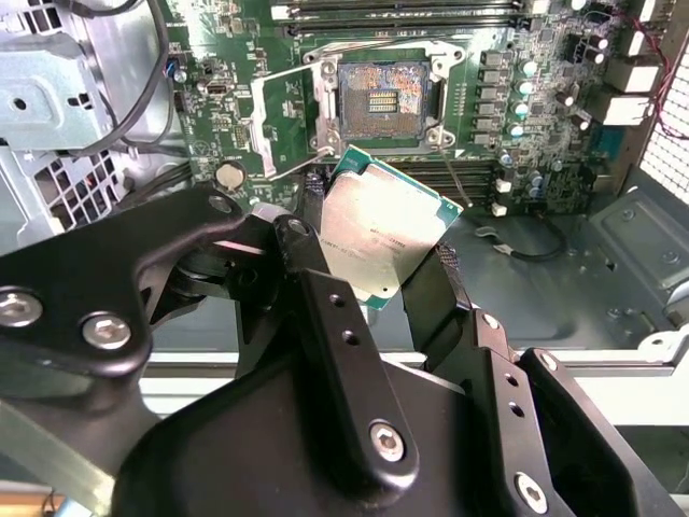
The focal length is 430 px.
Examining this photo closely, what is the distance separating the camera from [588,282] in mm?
269

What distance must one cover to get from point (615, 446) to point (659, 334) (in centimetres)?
15.5

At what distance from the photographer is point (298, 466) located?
6.1 centimetres

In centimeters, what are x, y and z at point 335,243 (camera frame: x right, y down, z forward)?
(-0.3, -0.4, 14.8)

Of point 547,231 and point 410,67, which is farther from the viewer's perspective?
point 547,231

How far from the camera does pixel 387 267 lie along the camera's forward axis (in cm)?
15.3

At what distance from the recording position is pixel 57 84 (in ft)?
0.681

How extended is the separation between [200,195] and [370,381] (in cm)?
6.2

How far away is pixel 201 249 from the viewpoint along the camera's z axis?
0.333 feet

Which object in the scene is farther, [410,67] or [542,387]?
[410,67]

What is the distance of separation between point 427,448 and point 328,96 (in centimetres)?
25.1

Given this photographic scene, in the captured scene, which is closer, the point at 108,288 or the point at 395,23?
the point at 108,288

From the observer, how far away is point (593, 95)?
0.910 feet

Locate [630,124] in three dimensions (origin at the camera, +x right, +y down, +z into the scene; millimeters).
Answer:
(179, -82, 263)

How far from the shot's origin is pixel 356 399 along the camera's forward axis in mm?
67

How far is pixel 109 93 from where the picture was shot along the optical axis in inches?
11.84

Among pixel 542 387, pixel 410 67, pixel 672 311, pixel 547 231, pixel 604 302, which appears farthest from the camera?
pixel 547 231

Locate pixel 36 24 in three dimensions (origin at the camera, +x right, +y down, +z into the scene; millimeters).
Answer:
(-180, -136, 248)

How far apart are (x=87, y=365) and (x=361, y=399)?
40 millimetres

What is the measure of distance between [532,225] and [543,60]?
11.7 cm

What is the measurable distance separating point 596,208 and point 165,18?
0.323 metres

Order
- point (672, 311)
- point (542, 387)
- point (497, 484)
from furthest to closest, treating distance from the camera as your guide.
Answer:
point (672, 311)
point (542, 387)
point (497, 484)

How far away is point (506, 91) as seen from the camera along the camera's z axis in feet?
0.921
